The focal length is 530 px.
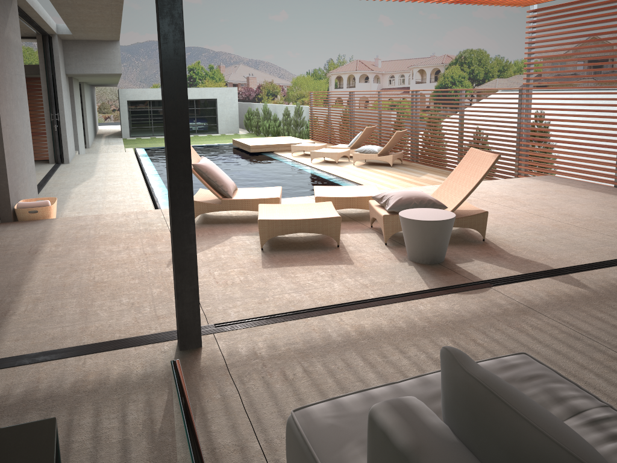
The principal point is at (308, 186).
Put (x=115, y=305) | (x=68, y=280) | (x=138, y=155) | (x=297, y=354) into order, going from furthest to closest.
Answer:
1. (x=138, y=155)
2. (x=68, y=280)
3. (x=115, y=305)
4. (x=297, y=354)

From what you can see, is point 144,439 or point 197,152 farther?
point 197,152

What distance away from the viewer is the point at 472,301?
3.61 metres

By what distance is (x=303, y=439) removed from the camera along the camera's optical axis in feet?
5.36

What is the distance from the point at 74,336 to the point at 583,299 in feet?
10.8

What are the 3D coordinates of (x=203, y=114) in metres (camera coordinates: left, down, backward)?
(6.31, -4.31, -31.94)

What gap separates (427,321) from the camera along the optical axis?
3.30 m

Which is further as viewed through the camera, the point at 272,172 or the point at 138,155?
the point at 138,155

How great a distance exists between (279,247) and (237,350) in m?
2.06

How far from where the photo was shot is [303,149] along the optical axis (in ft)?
47.8

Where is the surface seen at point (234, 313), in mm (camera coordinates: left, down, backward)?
(492, 840, -3522)

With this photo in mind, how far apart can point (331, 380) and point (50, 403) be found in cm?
134

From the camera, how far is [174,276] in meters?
2.95

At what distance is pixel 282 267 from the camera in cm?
442

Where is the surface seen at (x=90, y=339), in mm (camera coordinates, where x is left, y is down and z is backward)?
(1307, 914, -3185)

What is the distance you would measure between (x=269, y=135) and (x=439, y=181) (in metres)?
20.6

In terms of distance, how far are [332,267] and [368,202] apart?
1629 mm

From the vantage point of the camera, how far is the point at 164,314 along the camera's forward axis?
353cm

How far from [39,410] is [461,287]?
277 centimetres

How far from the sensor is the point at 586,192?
24.1ft

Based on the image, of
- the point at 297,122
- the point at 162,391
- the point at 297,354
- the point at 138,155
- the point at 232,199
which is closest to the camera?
the point at 162,391

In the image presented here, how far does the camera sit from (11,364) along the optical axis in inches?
113

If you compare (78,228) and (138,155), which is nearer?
(78,228)
